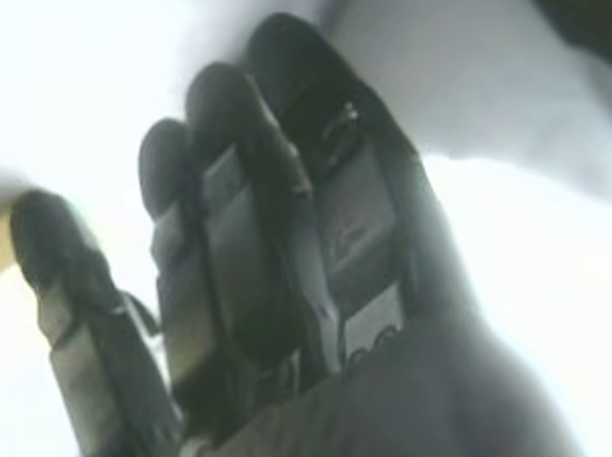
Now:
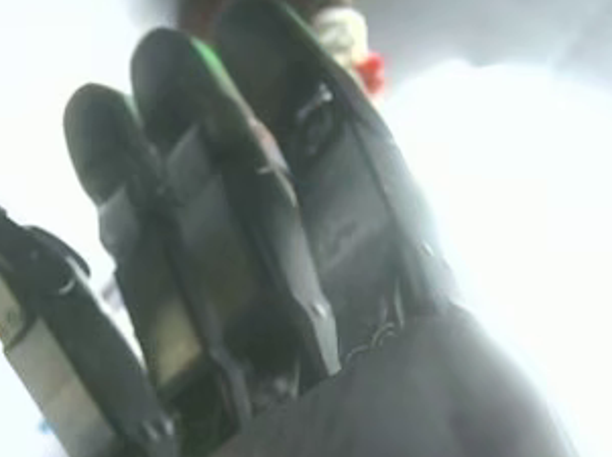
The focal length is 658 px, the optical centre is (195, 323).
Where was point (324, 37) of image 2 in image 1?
hidden
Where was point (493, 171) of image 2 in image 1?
[469, 239]
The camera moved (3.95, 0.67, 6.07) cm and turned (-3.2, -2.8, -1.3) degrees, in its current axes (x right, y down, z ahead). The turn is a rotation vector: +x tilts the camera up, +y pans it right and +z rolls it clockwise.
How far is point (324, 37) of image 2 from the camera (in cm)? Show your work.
In image 1: hidden, so can't triangulate
Depth by eye ≈ 24.6 cm
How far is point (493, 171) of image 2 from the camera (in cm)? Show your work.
In image 1: (469, 239)
Lens distortion: small
Corrected for the turn = (469, 239) rotated by (3.2, 2.8, 1.3) degrees = (512, 206)
Parallax in y = 206 − 171 = 35 px
Pixels from centre = 206 − 323 = -117 px
Depth = (focal length × move down − pixels from centre × move ahead) ÷ parallax = (658 × 0.67 − (-117) × 6.07) ÷ 35 = (440.86 − (-710.19)) ÷ 35 = 1151.05 ÷ 35 = 32.9 cm
